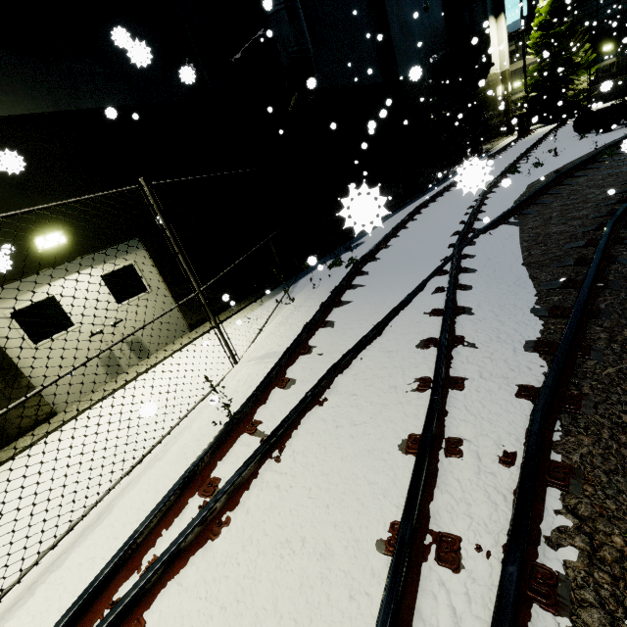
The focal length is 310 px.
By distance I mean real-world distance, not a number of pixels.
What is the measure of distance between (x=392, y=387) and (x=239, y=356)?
11.0 feet

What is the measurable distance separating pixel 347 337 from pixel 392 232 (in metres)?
5.38

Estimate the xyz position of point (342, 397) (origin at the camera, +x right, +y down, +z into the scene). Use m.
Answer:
(0.32, 0.94, 3.52)

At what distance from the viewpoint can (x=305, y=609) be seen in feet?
6.28

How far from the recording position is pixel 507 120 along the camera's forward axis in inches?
1082

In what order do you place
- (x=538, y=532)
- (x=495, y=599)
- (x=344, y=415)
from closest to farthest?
(x=495, y=599), (x=538, y=532), (x=344, y=415)

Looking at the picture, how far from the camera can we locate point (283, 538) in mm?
2365

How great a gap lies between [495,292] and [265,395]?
11.5 ft

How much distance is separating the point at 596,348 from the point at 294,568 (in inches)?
129

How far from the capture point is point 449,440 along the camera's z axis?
2545mm

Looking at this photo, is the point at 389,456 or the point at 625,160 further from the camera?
the point at 625,160

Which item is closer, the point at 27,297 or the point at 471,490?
the point at 471,490

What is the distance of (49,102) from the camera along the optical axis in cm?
578

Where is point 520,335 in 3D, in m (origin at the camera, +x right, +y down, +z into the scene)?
(2.33, 0.25, 3.52)

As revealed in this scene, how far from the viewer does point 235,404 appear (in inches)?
159

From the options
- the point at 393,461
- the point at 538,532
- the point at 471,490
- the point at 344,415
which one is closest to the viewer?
the point at 538,532

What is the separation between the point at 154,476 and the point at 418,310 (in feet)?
13.1

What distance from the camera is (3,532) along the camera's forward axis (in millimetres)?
3693

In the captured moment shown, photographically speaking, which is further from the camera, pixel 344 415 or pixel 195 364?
pixel 195 364

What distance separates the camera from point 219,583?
2.21 m

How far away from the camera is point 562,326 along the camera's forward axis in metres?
3.46

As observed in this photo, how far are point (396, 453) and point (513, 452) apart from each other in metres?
0.86

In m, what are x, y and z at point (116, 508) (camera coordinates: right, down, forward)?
(-2.05, 2.03, 3.26)
